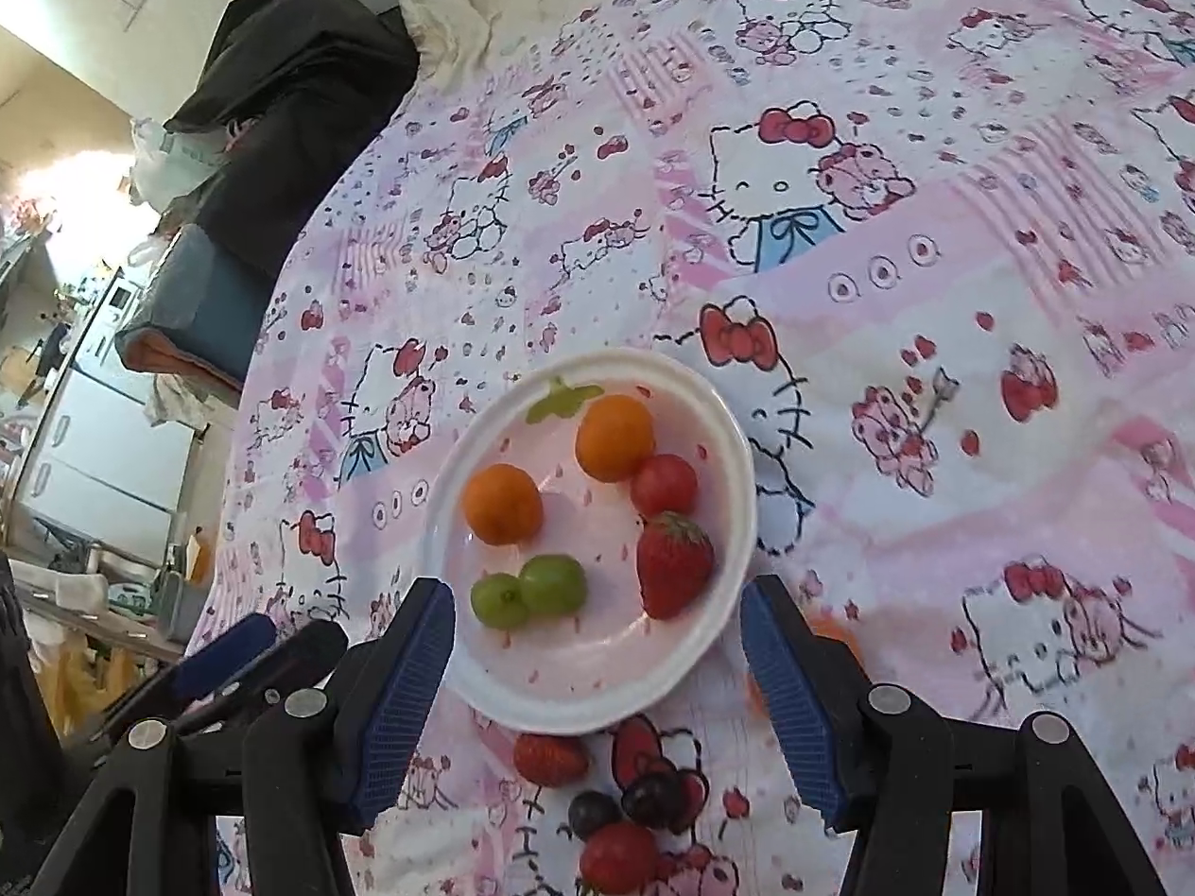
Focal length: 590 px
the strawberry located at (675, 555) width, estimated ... 3.3 centimeters
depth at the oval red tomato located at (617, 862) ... 18.2 centimeters
